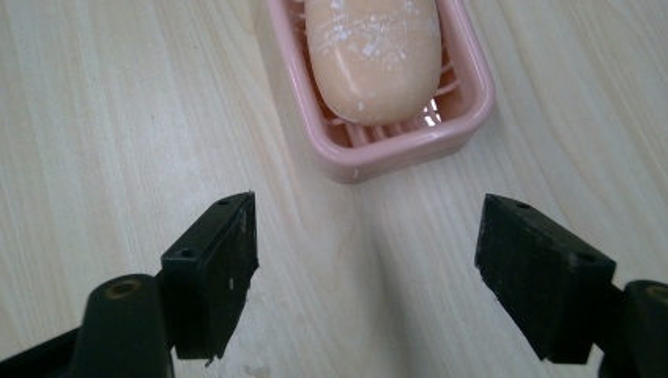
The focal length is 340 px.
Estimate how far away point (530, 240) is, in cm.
7.5
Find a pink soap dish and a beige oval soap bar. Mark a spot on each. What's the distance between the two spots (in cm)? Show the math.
Pink soap dish: pixel (359, 153), depth ≈ 14.4 cm
Beige oval soap bar: pixel (374, 37), depth ≈ 13.8 cm
Difference across the image ≈ 4.7 cm
Depth difference = 14.4 - 13.8 = 0.6 cm
Total distance = √(difference across the image² + depth difference²) = √(4.7² + 0.6²) = 4.7 cm
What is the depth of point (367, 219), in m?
0.17
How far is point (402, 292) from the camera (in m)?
0.17
